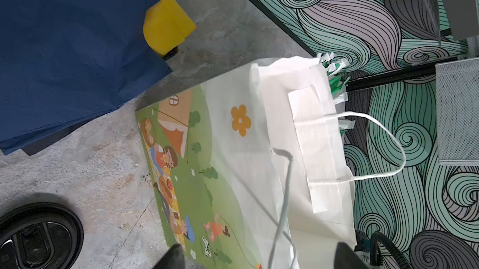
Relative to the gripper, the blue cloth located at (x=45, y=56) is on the left.
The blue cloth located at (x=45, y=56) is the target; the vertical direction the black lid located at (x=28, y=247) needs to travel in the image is up.
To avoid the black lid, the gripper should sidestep right.
